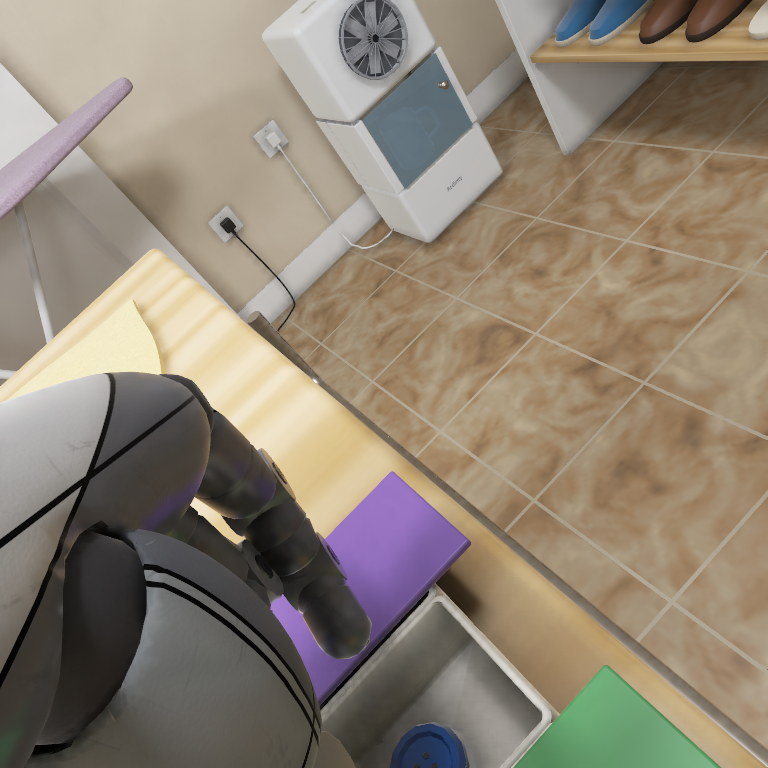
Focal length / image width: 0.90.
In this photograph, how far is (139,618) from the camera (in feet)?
0.27

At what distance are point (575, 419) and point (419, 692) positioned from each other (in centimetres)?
126.9

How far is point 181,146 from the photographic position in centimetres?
204.8

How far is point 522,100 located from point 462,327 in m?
1.09

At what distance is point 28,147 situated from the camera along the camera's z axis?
5.572ft

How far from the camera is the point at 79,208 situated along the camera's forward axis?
192.2 centimetres

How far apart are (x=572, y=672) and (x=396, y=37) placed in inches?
76.25

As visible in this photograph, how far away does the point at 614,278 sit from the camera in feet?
5.34

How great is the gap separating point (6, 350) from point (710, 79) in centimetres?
209.6

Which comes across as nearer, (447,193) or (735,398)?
(735,398)

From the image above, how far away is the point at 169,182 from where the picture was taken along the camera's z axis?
206.7 cm

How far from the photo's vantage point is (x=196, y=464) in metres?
0.12

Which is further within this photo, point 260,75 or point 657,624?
point 260,75

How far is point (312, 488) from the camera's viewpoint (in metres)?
0.31

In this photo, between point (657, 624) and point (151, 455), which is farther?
point (657, 624)

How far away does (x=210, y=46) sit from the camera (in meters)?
1.99

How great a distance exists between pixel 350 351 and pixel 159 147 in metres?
0.81

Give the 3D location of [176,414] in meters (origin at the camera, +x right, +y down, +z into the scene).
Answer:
(-0.035, 0.005, 0.117)

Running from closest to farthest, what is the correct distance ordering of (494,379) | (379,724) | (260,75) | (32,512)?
(32,512) → (379,724) → (494,379) → (260,75)

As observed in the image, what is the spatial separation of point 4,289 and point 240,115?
32.97 inches

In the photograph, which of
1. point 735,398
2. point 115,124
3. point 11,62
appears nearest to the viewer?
point 735,398

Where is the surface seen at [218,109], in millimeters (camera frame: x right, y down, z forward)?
(-488, -809, 2062)

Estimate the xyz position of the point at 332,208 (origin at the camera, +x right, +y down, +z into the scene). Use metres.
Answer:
(-0.173, -0.591, 2.356)
